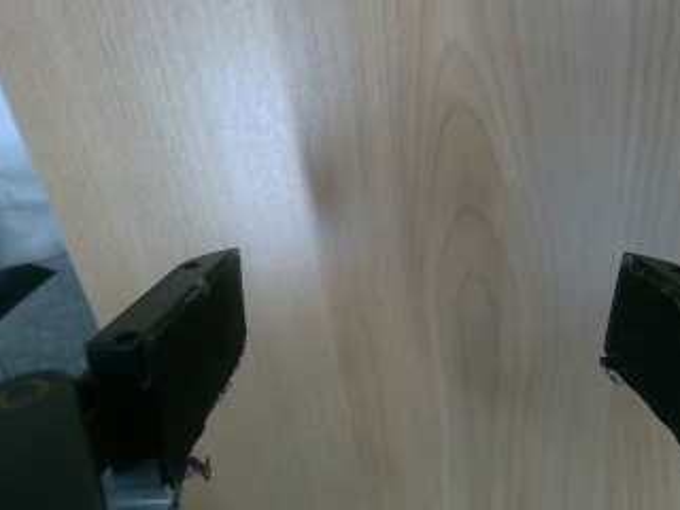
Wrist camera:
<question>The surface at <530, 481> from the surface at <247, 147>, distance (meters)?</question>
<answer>0.157m.</answer>
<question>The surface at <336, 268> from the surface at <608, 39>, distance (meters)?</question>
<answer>0.098m.</answer>
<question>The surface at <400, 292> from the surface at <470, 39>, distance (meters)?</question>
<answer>0.075m.</answer>
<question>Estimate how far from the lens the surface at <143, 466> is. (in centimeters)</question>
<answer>7.0cm.</answer>
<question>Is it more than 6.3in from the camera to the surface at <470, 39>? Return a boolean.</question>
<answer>False</answer>
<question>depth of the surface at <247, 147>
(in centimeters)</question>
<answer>13.4cm.</answer>
